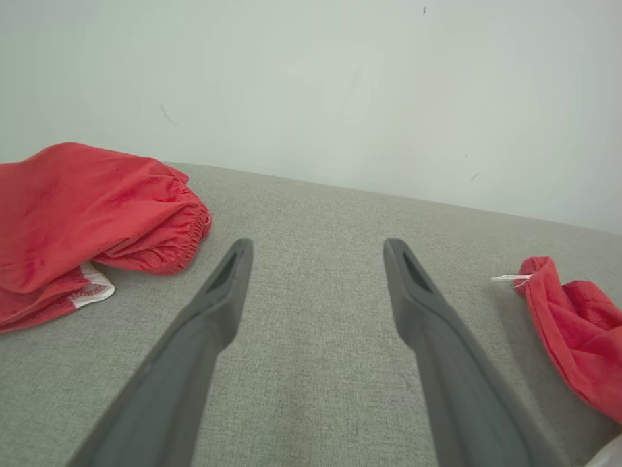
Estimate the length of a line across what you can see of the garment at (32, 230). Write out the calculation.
Physical span ≈ 10.3 cm
Edges: (14, 163), (55, 316)
Span in the image = √((55 - 14)² + (316 - 163)²) = 158 px
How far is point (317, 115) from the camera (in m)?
0.548
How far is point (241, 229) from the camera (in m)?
0.314
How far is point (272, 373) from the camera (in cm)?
20.2
